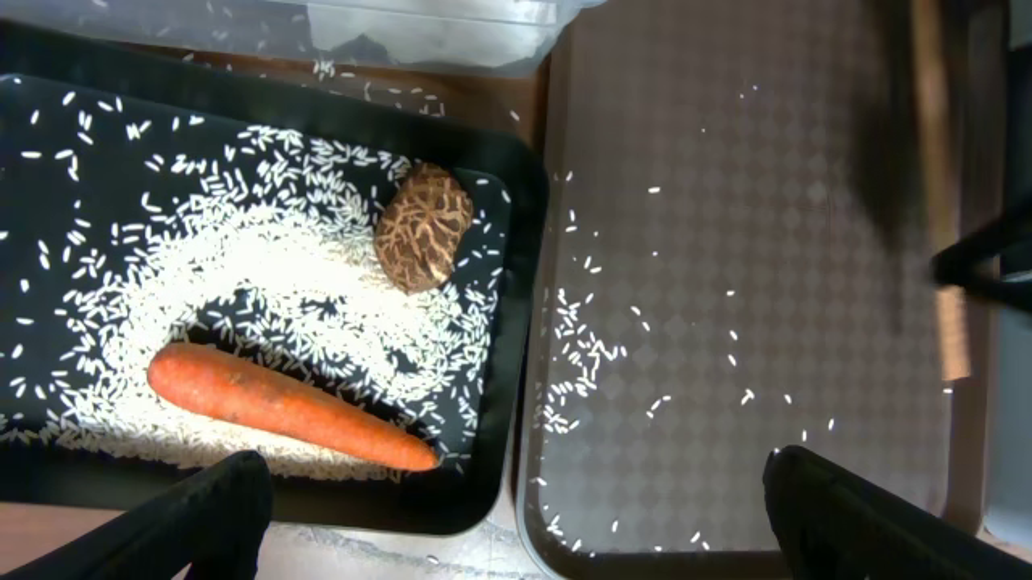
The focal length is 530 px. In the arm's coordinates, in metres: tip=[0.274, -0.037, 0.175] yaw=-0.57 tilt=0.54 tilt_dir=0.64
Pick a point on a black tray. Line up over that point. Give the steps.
Black tray: at (73, 477)
Going straight down, the gripper lands at: (443, 371)
Error right in the image ≈ -0.163 m
Error up in the image ≈ -0.045 m
Image right, in the arm's axes = (cos(yaw), sin(yaw)) = (cos(-0.57), sin(-0.57)) = (0.842, -0.540)
Image up, in the arm's axes = (-sin(yaw), cos(yaw)) = (0.540, 0.842)
Move = error right * image right + error up * image up = -0.163 * (0.842, -0.540) + (-0.045) * (0.540, 0.842) = (-0.162, 0.050) m
Target = tip + move = (0.274, -0.037) + (-0.162, 0.050) = (0.112, 0.013) m
Length of the move = sqrt((-0.162)^2 + 0.050^2) = 0.170 m
Lined up to begin with (within 0.02 m)? 0.170 >= 0.02, so no
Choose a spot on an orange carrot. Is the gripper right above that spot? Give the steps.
Orange carrot: at (202, 379)
Going straight down, the gripper lands at: (443, 371)
Error right in the image ≈ -0.107 m
Error up in the image ≈ 0.000 m
Image right, in the arm's axes = (cos(yaw), sin(yaw)) = (cos(-0.57), sin(-0.57)) = (0.842, -0.540)
Image up, in the arm's axes = (-sin(yaw), cos(yaw)) = (0.540, 0.842)
Move = error right * image right + error up * image up = -0.107 * (0.842, -0.540) + 0.000 * (0.540, 0.842) = (-0.090, 0.058) m
Target = tip + move = (0.274, -0.037) + (-0.090, 0.058) = (0.184, 0.021) m
Length of the move = sqrt((-0.090)^2 + 0.058^2) = 0.107 m
Lined up (within 0.02 m)? 0.107 >= 0.02, so no
